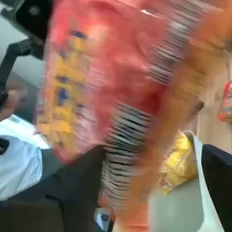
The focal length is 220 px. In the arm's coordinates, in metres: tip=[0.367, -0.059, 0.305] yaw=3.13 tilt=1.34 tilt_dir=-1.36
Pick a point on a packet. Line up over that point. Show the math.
Packet: pixel (136, 96)
Where the gripper would land: (154, 153)
Gap right in the picture ≈ 0.011 m, ignoring height (the point only appears left of the landing spot because of the viewpoint)
Gap up in the picture ≈ 0.012 m
Picture right, in the arm's axes = (cos(yaw), sin(yaw)) = (cos(3.13), sin(3.13)) = (-1.000, 0.012)
Picture up, in the arm's axes = (-sin(yaw), cos(yaw)) = (-0.012, -1.000)
Move = gap right × picture right + gap up × picture up = 0.011 × (-1.000, 0.012) + 0.012 × (-0.012, -1.000) = (-0.011, -0.012) m
Goal = tip + move = (0.367, -0.059) + (-0.011, -0.012) = (0.356, -0.071) m
Distance to move = √((-0.011)² + (-0.012)²) = 0.016 m
Lined up to begin with (within 0.02 m)? 0.016 < 0.02, so yes
